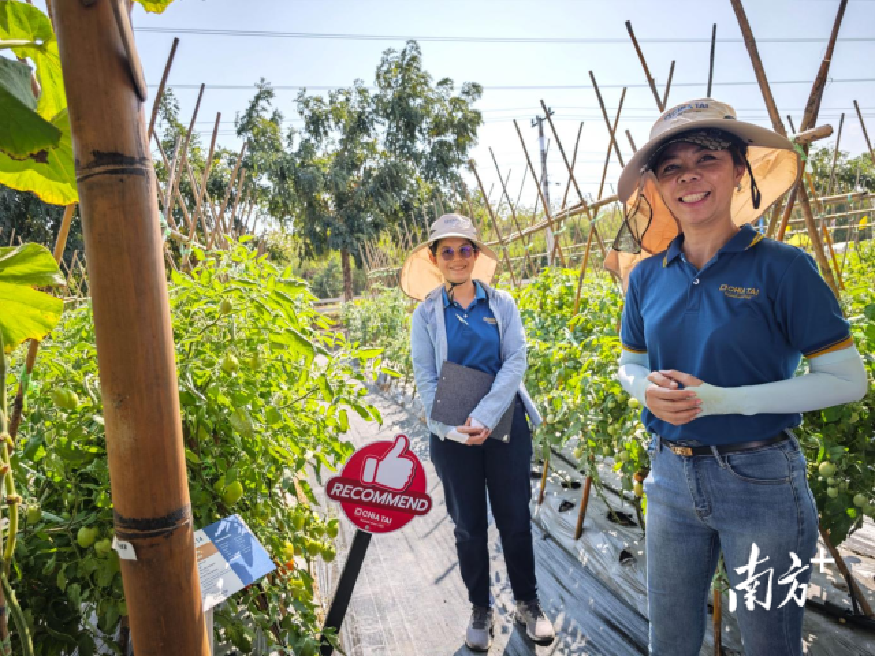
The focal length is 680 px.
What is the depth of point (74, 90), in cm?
81.3
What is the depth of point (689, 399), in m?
1.53
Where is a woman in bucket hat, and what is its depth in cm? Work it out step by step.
Location: (466, 448)
Edge pixels: (446, 215), (536, 641)
Apparent span = √((536 - 446)² + (641 - 215)²) = 435 px
Actual span ≈ 158.8 cm
Distance = focal length · actual span / apparent span = 680 · 158.8 / 435 = 248.2 cm
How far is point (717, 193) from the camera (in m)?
1.60
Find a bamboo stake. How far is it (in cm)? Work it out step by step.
Location: (543, 201)
Edge pixels: (516, 119), (563, 265)
Apparent span = √((563 - 516)² + (265 - 119)²) = 153 px
Actual span ≈ 96.2 cm
Distance = focal length · actual span / apparent span = 680 · 96.2 / 153 = 427.6 cm
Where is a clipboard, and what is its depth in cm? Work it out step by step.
Location: (466, 398)
Edge pixels: (439, 377), (509, 429)
Apparent span = √((509 - 439)² + (429 - 377)²) = 87 px
Actual span ≈ 30.7 cm
Distance = focal length · actual span / apparent span = 680 · 30.7 / 87 = 240.0 cm
